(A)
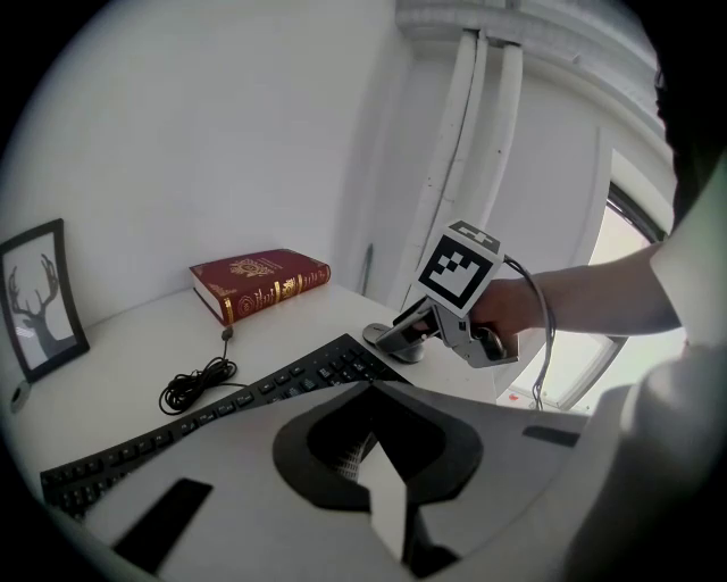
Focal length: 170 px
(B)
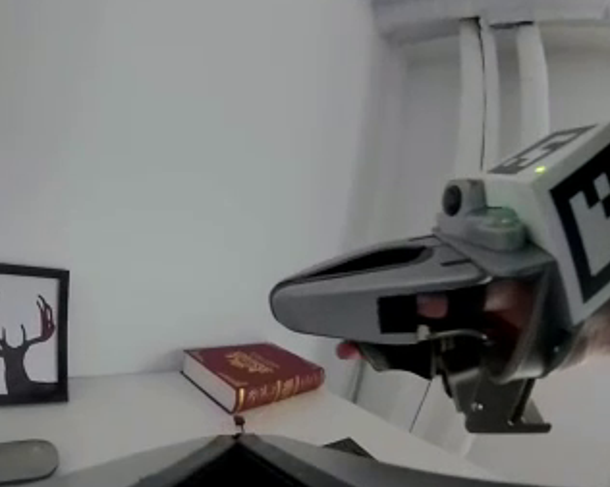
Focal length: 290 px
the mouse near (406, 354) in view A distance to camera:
9 inches
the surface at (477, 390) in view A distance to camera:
9 inches
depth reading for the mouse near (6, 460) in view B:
5 inches
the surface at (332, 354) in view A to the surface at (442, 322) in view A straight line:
5 inches
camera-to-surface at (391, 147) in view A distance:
28 inches
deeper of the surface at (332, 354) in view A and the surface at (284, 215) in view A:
the surface at (284, 215) in view A
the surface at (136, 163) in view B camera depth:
17 inches
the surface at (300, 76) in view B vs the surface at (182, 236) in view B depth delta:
8 inches
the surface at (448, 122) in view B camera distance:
43 inches
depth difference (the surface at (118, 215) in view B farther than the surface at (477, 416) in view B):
10 inches
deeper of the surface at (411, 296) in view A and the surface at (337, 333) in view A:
the surface at (411, 296) in view A
